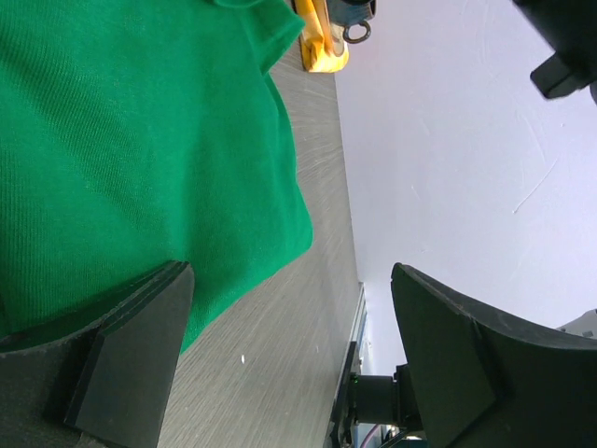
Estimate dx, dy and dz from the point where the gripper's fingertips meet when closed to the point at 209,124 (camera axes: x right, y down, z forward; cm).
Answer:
(-3.8, -6.4, 1.7)

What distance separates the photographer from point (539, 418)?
0.063 meters

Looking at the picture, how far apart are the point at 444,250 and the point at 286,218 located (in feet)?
1.938

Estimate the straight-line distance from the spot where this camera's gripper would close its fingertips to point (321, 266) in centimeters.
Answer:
30.0

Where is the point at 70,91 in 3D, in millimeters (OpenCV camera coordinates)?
(-67, -39, 106)

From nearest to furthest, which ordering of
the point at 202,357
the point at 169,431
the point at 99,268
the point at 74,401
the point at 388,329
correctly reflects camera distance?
the point at 74,401 < the point at 99,268 < the point at 169,431 < the point at 202,357 < the point at 388,329

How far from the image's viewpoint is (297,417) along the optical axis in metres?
0.314

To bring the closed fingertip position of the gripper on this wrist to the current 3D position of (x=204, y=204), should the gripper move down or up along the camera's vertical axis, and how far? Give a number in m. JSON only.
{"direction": "up", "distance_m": 0.027}

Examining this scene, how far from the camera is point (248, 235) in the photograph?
0.174 meters

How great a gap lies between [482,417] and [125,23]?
0.526 ft

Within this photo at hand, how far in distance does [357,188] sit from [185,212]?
1.966 feet

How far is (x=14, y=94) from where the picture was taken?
0.314 feet

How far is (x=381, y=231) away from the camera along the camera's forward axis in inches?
28.95

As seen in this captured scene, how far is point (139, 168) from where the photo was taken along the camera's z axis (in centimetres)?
12.8

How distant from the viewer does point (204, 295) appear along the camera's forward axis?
0.508ft

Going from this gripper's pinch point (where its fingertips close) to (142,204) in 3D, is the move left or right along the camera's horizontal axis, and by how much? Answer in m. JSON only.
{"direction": "left", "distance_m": 0.052}

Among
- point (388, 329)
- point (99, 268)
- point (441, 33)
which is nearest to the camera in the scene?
point (99, 268)

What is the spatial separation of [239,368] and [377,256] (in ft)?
1.855

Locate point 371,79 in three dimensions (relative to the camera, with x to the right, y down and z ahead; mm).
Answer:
(133, -268, 670)

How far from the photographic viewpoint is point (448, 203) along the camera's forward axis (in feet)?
2.270

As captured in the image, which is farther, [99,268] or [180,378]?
[180,378]

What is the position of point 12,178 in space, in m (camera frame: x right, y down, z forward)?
(-0.073, -0.012, 0.092)

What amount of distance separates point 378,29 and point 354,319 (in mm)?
521

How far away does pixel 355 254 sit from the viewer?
761 millimetres

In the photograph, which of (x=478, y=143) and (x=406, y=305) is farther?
(x=478, y=143)
